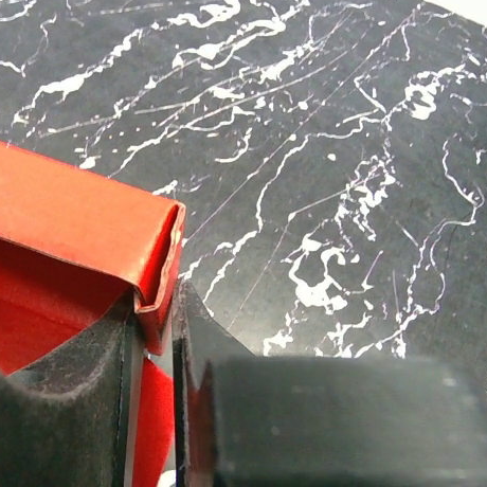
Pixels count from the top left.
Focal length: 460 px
<question>Does the end effector need a leftward or rightward shift to align with the paper box at column 6, row 205? Answer in a sentence.</question>
<answer>In this image, the paper box at column 6, row 205 sits on the gripper's left.</answer>
